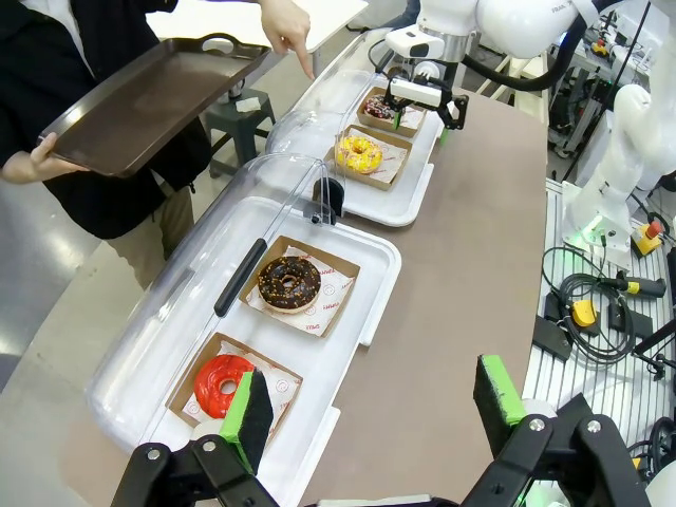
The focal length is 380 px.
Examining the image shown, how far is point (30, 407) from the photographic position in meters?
1.20

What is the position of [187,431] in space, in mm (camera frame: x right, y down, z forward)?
(-193, 226, 438)

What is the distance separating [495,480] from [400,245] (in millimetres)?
584

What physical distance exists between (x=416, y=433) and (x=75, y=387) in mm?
1478

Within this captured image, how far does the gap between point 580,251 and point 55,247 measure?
226.8cm

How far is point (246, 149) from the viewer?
172.0 centimetres

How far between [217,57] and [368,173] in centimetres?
35.8

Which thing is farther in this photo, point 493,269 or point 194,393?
point 493,269

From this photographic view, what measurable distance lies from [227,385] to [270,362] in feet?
0.22

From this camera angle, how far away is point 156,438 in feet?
1.42

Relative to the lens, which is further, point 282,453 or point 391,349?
point 391,349

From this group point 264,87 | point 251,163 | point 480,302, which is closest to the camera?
point 251,163

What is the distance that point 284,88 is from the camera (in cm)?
247.2

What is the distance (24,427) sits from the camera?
1.14 m

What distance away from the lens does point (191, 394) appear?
473 millimetres

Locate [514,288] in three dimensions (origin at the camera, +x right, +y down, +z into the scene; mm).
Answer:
(308, 53, 609)

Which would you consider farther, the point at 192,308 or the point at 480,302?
the point at 480,302

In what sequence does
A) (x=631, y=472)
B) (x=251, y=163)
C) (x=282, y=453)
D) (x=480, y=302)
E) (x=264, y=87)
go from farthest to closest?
(x=264, y=87) → (x=480, y=302) → (x=251, y=163) → (x=282, y=453) → (x=631, y=472)

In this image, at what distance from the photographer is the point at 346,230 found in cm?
62.6

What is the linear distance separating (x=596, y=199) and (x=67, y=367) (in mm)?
1980

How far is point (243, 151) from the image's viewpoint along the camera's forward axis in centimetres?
172.0

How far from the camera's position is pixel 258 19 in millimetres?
1208

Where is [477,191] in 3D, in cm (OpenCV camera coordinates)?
(28.7, -13.4, 72.8)
